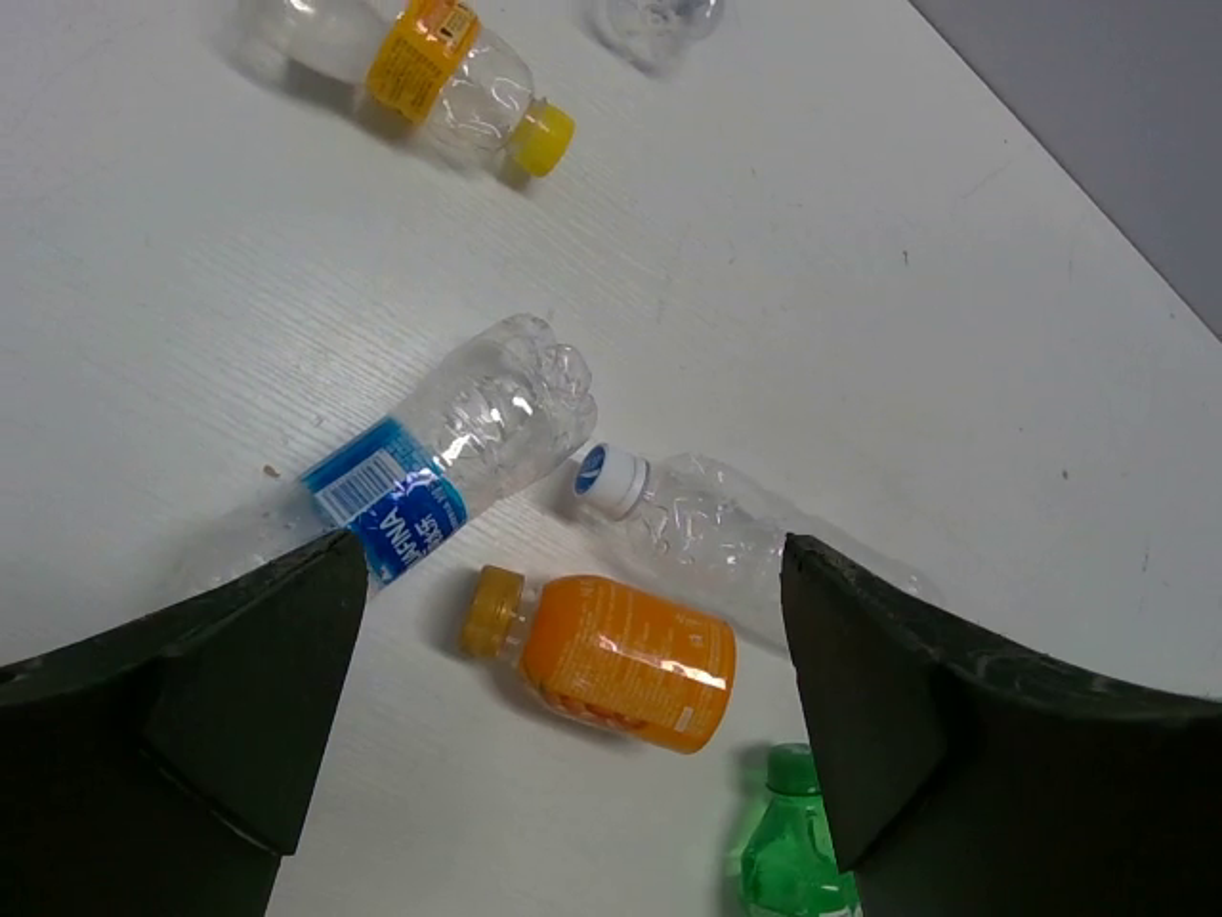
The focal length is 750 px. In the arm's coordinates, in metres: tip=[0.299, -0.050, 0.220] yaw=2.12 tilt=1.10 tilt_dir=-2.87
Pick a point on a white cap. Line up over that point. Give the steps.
White cap: pixel (608, 482)
Where the gripper would land: (399, 560)
Offset right in the image ≈ 0.093 m
Offset up in the image ≈ 0.036 m
Image right, in the arm's axes = (cos(yaw), sin(yaw)) = (cos(2.12), sin(2.12)) = (-0.522, 0.853)
Image up, in the arm's axes = (-sin(yaw), cos(yaw)) = (-0.853, -0.522)
Move = offset right × image right + offset up × image up = 0.093 × (-0.522, 0.853) + 0.036 × (-0.853, -0.522) = (-0.079, 0.061) m
New position = tip + move = (0.299, -0.050) + (-0.079, 0.061) = (0.220, 0.011) m
Length of the move = √((-0.079)² + 0.061²) = 0.100 m
Already lined up (within 0.02 m)? 0.100 ≥ 0.02, so no
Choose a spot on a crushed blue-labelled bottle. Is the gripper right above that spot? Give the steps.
Crushed blue-labelled bottle: pixel (503, 411)
Where the gripper would land: (399, 560)
Offset right in the image ≈ 0.037 m
Offset up in the image ≈ 0.059 m
Image right, in the arm's axes = (cos(yaw), sin(yaw)) = (cos(2.12), sin(2.12)) = (-0.522, 0.853)
Image up, in the arm's axes = (-sin(yaw), cos(yaw)) = (-0.853, -0.522)
Move = offset right × image right + offset up × image up = 0.037 × (-0.522, 0.853) + 0.059 × (-0.853, -0.522) = (-0.070, 0.001) m
New position = tip + move = (0.299, -0.050) + (-0.070, 0.001) = (0.229, -0.049) m
Length of the move = √((-0.070)² + 0.001²) = 0.070 m
Lined up (within 0.02 m)? 0.070 ≥ 0.02, so no
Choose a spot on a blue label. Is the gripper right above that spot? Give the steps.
Blue label: pixel (379, 488)
Where the gripper would land: (399, 560)
Offset right in the image ≈ -0.009 m
Offset up in the image ≈ 0.027 m
Image right, in the arm's axes = (cos(yaw), sin(yaw)) = (cos(2.12), sin(2.12)) = (-0.522, 0.853)
Image up, in the arm's axes = (-sin(yaw), cos(yaw)) = (-0.853, -0.522)
Move = offset right × image right + offset up × image up = -0.009 × (-0.522, 0.853) + 0.027 × (-0.853, -0.522) = (-0.018, -0.022) m
New position = tip + move = (0.299, -0.050) + (-0.018, -0.022) = (0.281, -0.072) m
Length of the move = √((-0.018)² + (-0.022)²) = 0.028 m
Lined up (within 0.02 m)? 0.028 ≥ 0.02, so no
